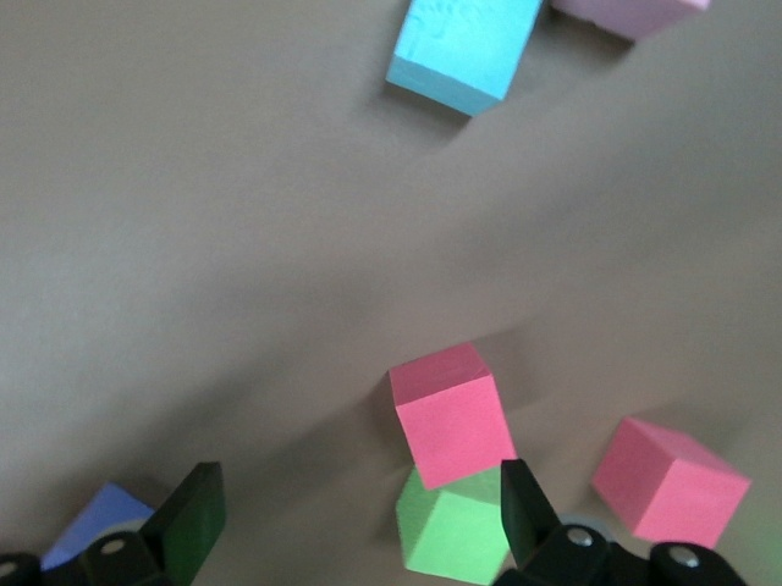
Query: If a visual-servo error is the pink foam cube seen at [633, 18]'s pixel position minus the green block seen at [452, 534]'s, does the x part of that error point left or right?
A. left
B. right
Result: B
Query: Sliding the pink block seen at [446, 399] straight sideways in the image until it meets the pink foam cube seen at [633, 18], which direction would it travel: right or left?
A. right
B. left
Result: A
